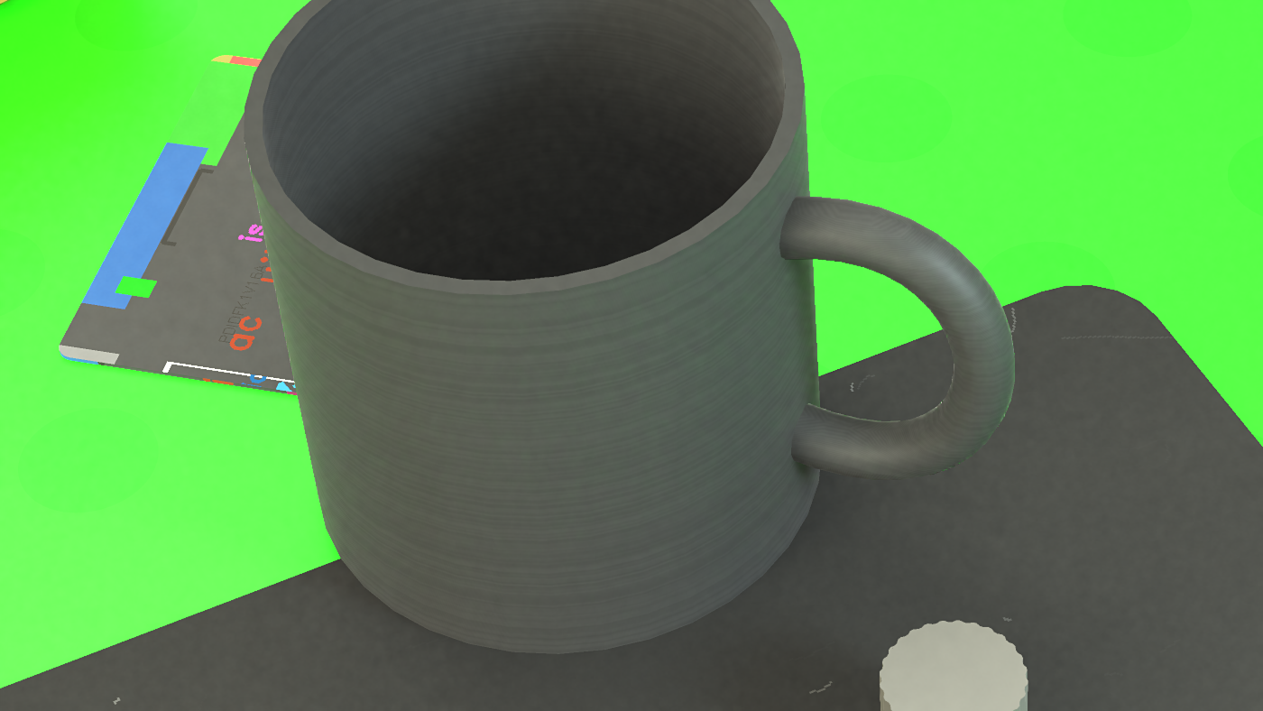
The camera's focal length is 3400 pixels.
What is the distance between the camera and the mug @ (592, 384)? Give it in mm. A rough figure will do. 526mm
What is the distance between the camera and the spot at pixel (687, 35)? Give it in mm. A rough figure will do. 575mm
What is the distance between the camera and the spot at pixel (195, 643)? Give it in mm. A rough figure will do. 578mm
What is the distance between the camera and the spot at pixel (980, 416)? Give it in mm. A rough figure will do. 547mm
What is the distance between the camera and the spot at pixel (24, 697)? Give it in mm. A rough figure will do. 573mm
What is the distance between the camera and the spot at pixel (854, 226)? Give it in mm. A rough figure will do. 530mm
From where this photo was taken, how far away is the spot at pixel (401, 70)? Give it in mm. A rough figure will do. 582mm
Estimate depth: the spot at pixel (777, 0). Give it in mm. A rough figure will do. 686mm
